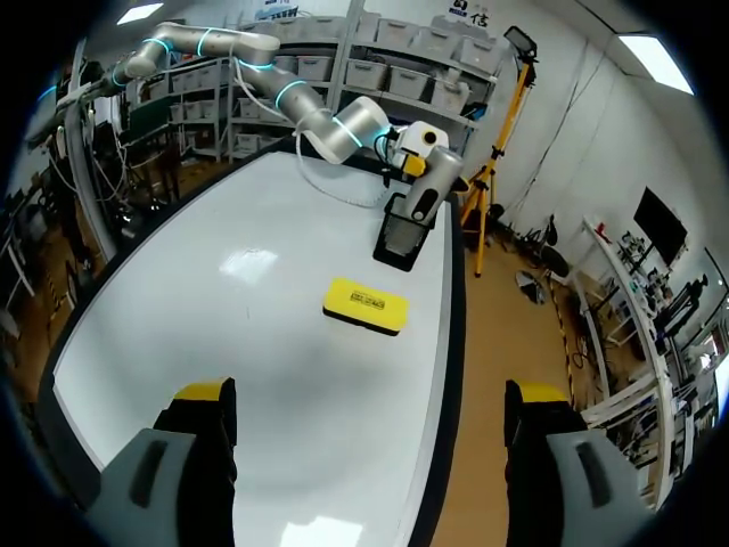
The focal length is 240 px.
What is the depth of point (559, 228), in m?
2.122
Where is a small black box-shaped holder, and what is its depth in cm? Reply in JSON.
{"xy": [401, 242], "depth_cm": 37.5}
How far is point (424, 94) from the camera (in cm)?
141.5
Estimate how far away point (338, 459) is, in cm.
19.8
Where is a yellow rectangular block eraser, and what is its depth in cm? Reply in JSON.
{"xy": [365, 305], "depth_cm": 31.0}
